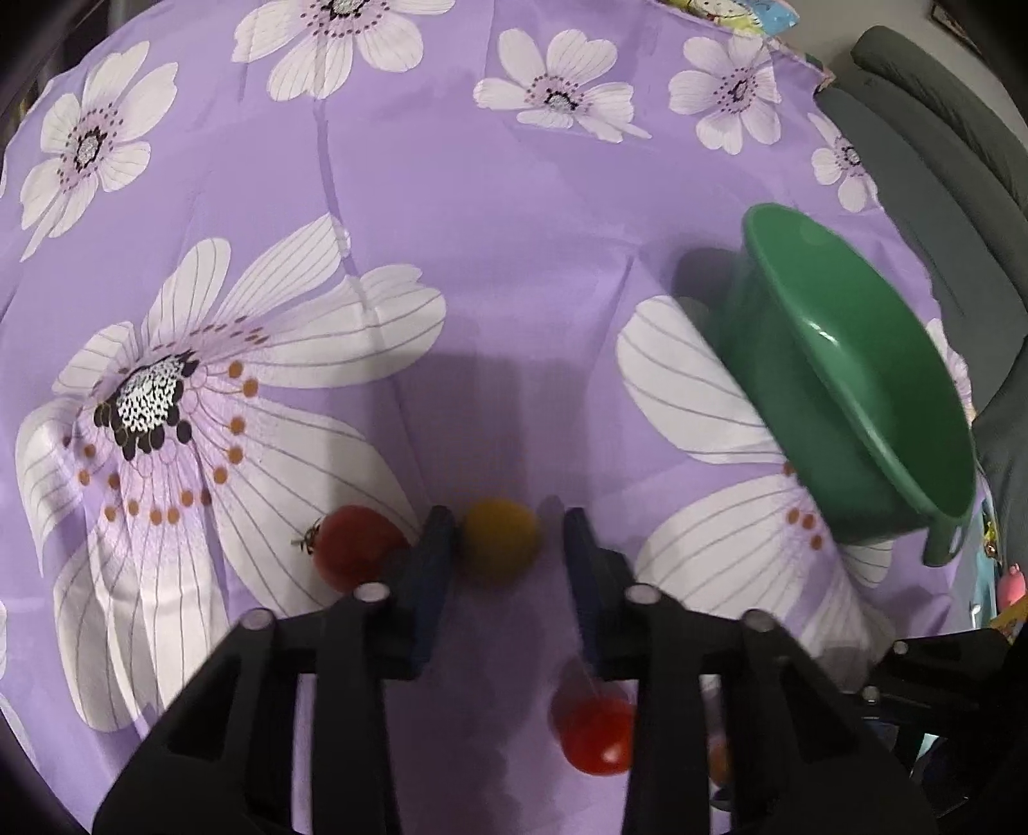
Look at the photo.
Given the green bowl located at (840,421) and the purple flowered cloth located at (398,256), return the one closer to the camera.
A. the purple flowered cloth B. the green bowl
B
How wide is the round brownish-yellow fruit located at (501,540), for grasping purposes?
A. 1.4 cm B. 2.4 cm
B
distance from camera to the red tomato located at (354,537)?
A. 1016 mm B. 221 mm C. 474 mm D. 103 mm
D
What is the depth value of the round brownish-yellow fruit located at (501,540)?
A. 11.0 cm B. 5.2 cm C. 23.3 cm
A
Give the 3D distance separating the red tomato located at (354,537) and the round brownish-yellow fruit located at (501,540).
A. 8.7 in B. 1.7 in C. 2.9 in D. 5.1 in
B
